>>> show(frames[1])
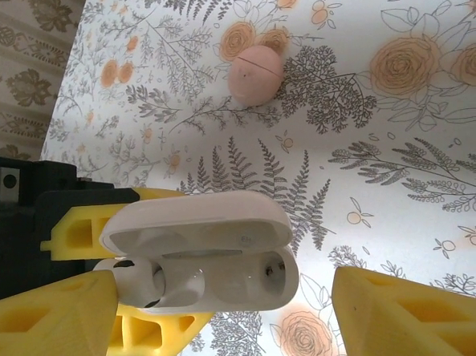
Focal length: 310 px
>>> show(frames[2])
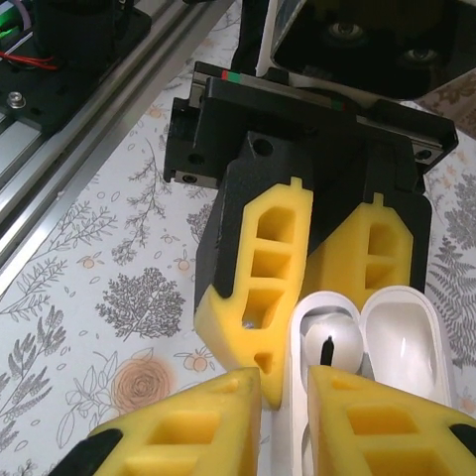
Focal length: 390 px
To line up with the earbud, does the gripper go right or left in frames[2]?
right
